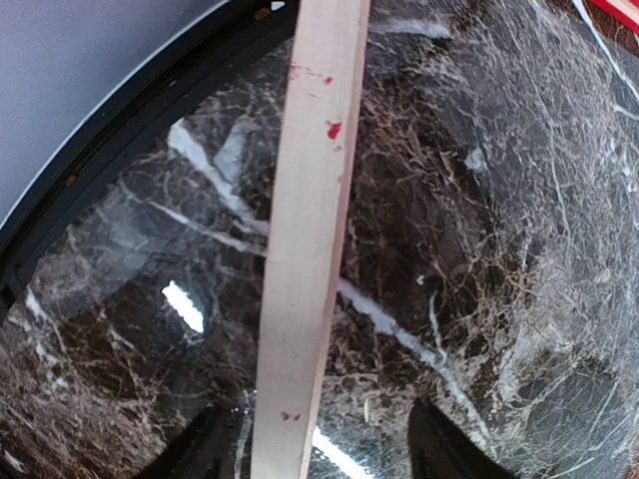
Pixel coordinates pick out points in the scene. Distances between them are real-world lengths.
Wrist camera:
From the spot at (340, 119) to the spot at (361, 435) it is 106 millimetres.
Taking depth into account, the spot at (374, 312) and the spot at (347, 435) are 49 millimetres apart.
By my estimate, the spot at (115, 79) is 90 millimetres from the camera.
